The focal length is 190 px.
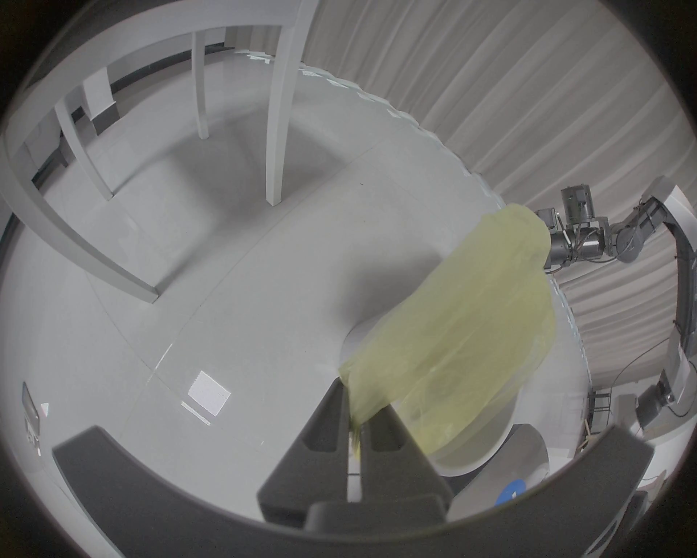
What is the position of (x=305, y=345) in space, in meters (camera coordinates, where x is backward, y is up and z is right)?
(-0.339, -0.123, -0.080)

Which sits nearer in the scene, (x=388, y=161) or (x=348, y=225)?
(x=348, y=225)

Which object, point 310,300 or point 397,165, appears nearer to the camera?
point 310,300

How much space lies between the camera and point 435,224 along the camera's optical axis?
0.602 meters

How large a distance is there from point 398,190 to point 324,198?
0.278 metres

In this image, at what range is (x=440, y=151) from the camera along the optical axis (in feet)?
2.917

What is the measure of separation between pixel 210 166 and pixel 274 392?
1.838ft

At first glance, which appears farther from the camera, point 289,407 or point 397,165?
point 397,165

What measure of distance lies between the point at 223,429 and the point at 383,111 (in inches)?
56.61

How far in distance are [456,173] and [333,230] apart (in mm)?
875

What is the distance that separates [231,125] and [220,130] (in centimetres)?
4.6

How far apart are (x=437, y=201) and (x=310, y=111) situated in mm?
644

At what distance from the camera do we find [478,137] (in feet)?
2.560

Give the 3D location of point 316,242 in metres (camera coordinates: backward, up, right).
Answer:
(-0.417, 0.084, -0.073)

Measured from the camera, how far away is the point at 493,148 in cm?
74.8

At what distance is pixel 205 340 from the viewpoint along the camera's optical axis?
0.276m

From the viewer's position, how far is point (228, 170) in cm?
39.5

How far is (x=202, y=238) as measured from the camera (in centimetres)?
32.6

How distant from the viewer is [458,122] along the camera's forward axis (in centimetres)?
76.3

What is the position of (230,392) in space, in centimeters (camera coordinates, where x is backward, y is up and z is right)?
(-26.3, -19.6, -20.5)

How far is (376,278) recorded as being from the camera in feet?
1.453

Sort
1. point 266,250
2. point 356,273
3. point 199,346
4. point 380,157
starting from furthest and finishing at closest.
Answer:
point 380,157
point 356,273
point 266,250
point 199,346

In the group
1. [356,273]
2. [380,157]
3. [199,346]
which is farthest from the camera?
[380,157]
